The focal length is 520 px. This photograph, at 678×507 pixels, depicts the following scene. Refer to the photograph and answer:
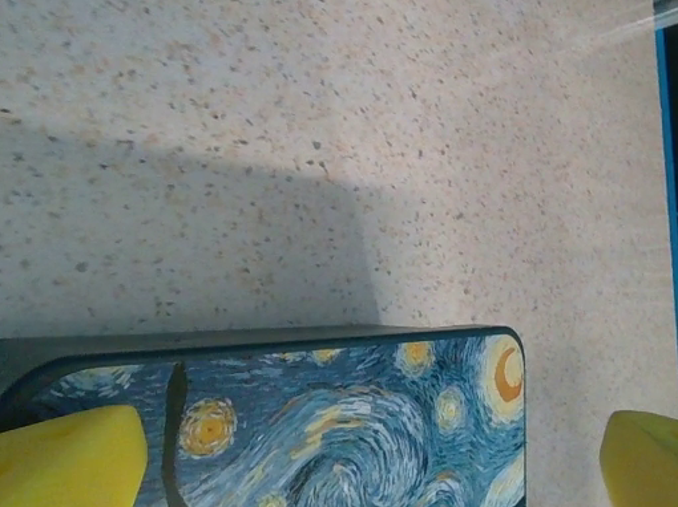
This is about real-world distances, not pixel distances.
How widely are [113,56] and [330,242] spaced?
0.112 metres

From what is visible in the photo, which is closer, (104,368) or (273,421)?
(104,368)

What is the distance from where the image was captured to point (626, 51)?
1.635 ft

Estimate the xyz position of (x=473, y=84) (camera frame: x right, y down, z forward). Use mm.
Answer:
(84, -106, 317)

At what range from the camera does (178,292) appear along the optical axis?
188mm

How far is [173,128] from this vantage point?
18.9 centimetres

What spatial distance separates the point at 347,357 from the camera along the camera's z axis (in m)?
0.139

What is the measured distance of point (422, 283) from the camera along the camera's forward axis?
0.275 meters

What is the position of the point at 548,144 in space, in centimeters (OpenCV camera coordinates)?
(15.7, -8.2, 37.8)

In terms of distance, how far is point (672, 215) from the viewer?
1.935 feet

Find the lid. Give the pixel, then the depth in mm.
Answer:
(339,461), 135 mm

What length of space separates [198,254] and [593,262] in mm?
348

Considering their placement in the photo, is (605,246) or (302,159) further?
(605,246)

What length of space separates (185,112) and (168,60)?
19mm

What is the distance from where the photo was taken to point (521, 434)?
195 mm

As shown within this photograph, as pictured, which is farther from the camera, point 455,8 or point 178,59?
point 455,8

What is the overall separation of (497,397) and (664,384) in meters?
0.445

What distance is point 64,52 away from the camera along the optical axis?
167 mm
